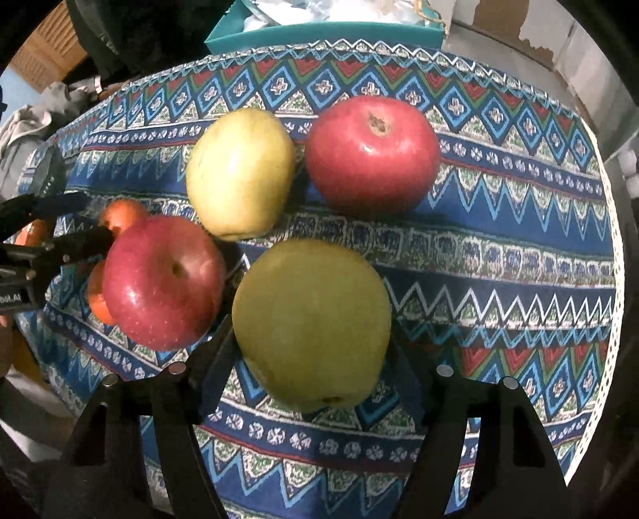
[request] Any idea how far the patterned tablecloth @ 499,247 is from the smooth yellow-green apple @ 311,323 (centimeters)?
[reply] My estimate is 13.4 centimeters.
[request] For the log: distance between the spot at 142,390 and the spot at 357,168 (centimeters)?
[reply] They're about 12.4 centimeters apart.
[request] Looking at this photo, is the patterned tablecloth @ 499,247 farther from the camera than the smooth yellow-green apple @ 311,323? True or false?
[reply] true
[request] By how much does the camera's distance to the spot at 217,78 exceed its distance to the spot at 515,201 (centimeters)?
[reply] Just about 4.9 centimeters.
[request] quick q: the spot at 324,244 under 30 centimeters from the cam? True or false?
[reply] true
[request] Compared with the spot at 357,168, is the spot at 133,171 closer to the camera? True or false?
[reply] false
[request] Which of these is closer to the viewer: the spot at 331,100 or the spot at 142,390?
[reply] The spot at 142,390 is the nearer one.
